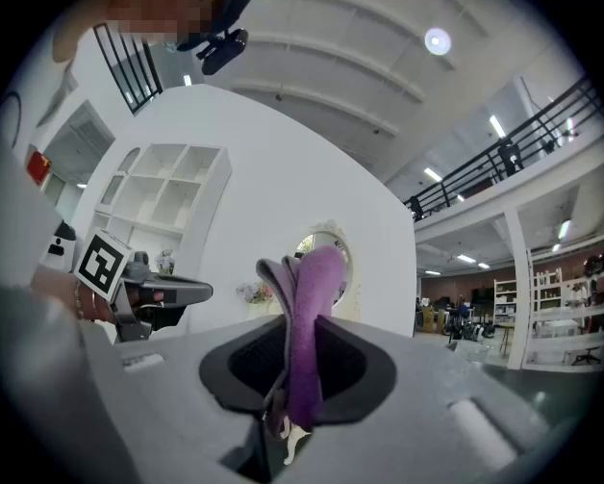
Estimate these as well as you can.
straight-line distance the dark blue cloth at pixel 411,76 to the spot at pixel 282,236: no dark blue cloth visible
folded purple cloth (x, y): 310,303
